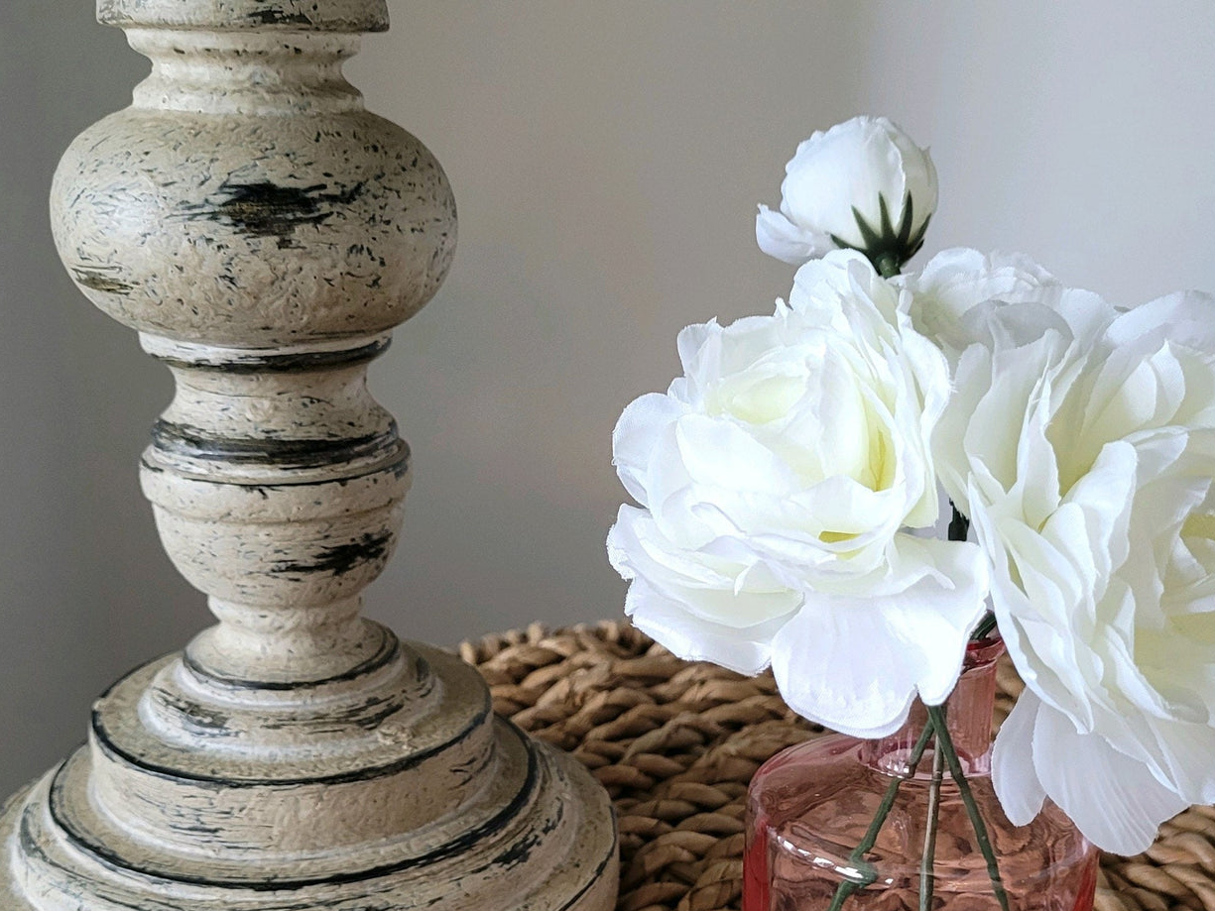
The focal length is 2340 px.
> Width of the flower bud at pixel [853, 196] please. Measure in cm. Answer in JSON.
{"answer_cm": 3.7}
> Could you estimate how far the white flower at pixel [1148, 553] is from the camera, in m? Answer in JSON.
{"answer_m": 0.420}
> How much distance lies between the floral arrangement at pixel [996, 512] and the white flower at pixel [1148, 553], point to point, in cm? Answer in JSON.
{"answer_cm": 2.9}
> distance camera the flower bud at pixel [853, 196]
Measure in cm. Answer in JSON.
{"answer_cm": 45.5}
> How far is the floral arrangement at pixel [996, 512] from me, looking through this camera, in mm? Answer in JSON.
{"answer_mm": 418}
